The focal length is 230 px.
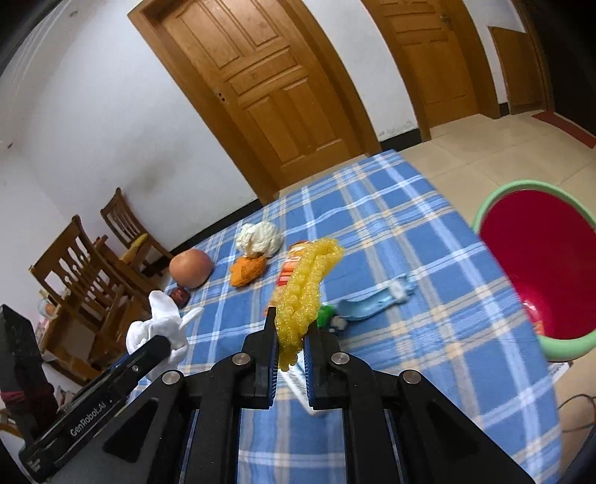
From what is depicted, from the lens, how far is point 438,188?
1.015 metres

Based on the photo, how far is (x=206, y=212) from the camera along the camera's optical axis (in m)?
1.739

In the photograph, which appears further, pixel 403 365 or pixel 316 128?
pixel 316 128

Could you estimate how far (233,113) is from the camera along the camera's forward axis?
1.443 meters

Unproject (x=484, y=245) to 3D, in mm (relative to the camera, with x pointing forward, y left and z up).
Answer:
(171, -191, 10)

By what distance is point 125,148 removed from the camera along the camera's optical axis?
127.7 centimetres

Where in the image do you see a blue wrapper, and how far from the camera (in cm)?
(373, 298), 19.7 cm

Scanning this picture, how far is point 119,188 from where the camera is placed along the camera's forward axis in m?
1.439

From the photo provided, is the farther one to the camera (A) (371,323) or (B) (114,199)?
(B) (114,199)

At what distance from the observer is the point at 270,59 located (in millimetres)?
1167

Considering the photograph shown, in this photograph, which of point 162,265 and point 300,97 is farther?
point 162,265

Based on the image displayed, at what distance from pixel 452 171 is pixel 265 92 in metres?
1.352

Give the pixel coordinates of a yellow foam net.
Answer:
[306, 290]

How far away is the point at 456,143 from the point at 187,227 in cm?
222.6

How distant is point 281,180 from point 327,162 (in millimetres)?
408

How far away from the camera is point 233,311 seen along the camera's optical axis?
11.62 inches

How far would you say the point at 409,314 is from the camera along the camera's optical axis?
177 millimetres

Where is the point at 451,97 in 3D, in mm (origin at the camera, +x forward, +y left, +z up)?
(1245, -1339, 1331)

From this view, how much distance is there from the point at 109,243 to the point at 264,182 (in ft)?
5.497
